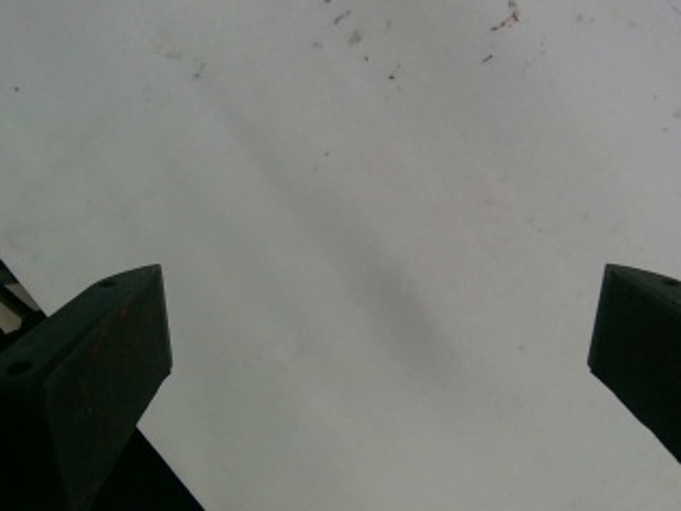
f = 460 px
Q1. Find the distance between the spot at pixel (x=175, y=416) and the camera.
A1. Around 21.4cm

Q2. camera to the spot at pixel (x=196, y=416) distance pls
A2. Around 21.4cm

Q3. Distance, the spot at pixel (x=394, y=431) to the spot at pixel (x=279, y=326)?
A3. Around 7.2cm

Q4. How far does the spot at pixel (x=358, y=265) lie from the point of view of this shot?
A4. Around 20.6cm

Q5. depth from camera for the spot at pixel (x=5, y=248)
A5. Around 20.6cm

Q6. Report the depth value at the spot at pixel (x=467, y=116).
A6. Around 19.9cm

Q7. Straight-line distance, the spot at pixel (x=5, y=248) to the spot at pixel (x=467, y=116)?
A7. Around 21.3cm

Q8. At what distance from the camera does the spot at pixel (x=279, y=326) appear?
A8. Around 20.9cm

